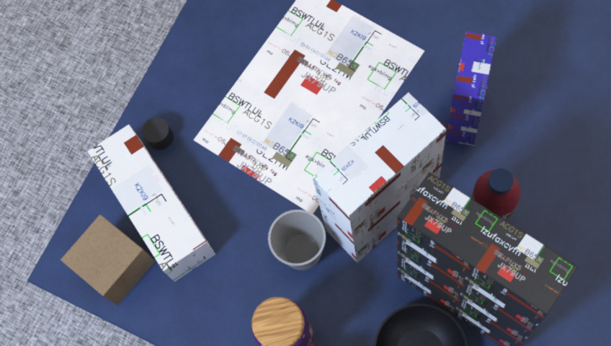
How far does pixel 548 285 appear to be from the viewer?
97.4 centimetres

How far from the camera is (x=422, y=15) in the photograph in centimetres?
141.6

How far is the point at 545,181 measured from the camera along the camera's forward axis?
131.8 centimetres

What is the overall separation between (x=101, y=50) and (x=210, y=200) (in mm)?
1108

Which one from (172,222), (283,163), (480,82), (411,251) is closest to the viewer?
(411,251)

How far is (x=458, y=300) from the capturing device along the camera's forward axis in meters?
1.178

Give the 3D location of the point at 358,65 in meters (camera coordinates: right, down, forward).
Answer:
(0.078, -0.159, 1.399)

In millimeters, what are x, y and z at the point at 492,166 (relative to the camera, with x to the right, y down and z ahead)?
(262, -10, 1332)

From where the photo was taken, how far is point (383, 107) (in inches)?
54.11

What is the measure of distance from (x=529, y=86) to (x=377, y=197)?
38.0cm

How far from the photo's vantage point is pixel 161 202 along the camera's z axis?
128.6cm

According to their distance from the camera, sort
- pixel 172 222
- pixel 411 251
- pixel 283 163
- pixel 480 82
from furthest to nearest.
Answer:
pixel 283 163 → pixel 172 222 → pixel 480 82 → pixel 411 251

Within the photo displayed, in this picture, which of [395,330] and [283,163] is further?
[283,163]

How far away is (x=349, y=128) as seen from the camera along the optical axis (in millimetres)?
1369

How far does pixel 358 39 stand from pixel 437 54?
120 mm

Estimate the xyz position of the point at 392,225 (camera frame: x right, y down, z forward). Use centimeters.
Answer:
(11.8, 7.2, 128.7)

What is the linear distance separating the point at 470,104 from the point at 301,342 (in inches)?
14.45

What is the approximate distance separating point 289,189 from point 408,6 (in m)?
0.335

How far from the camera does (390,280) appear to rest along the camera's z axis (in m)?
1.294

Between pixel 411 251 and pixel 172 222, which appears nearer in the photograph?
pixel 411 251

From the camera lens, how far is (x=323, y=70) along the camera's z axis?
1.402 m

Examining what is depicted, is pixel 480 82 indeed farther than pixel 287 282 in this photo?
No

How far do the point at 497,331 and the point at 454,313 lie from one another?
88 millimetres
